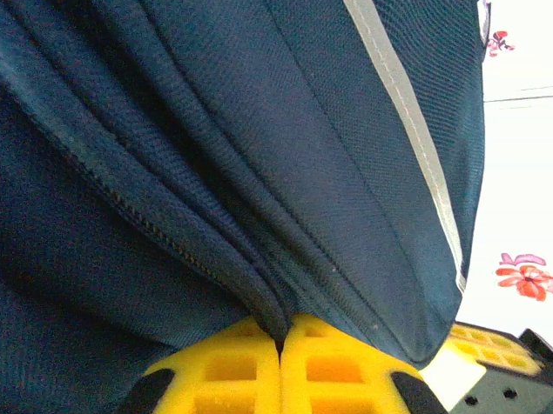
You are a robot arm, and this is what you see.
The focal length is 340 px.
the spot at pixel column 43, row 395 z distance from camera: 70 mm
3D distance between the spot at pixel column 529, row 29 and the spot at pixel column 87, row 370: 706 mm
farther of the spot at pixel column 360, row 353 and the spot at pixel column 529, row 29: The spot at pixel column 529, row 29
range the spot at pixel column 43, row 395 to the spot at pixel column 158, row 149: 57 mm
